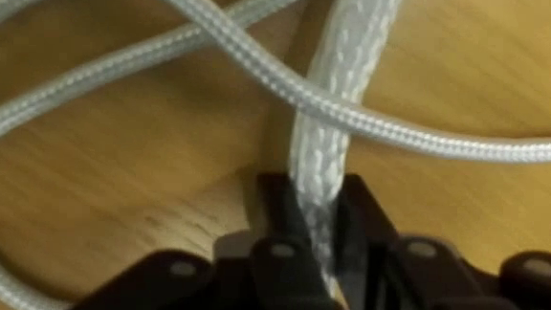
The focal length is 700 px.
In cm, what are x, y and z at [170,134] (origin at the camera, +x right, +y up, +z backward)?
(-2.6, 0.5, -17.1)

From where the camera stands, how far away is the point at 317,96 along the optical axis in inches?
6.40

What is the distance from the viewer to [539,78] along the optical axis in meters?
0.18

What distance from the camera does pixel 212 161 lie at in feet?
0.57

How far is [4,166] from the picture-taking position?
16.7 cm

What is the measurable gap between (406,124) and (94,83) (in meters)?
0.08

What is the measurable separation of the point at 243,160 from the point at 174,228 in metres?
0.03

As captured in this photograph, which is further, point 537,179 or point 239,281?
point 537,179

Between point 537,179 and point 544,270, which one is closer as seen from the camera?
point 544,270

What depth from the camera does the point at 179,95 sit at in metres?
0.17

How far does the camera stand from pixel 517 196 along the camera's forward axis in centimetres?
19.1

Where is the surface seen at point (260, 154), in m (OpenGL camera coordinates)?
(-0.004, 0.000, -0.177)

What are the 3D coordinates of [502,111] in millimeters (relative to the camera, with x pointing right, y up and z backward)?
(56, 11, -183)

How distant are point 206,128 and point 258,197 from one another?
0.93 inches

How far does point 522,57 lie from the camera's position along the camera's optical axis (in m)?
0.18

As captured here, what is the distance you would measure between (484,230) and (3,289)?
0.411 feet

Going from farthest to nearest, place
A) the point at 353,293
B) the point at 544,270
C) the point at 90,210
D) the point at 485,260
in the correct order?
the point at 485,260
the point at 90,210
the point at 353,293
the point at 544,270

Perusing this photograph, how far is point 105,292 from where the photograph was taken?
0.11 m

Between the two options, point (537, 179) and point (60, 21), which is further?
point (537, 179)

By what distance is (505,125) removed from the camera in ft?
0.60

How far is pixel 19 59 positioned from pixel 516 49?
120mm

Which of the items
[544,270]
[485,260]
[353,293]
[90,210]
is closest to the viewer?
[544,270]

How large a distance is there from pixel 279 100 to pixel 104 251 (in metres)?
0.06
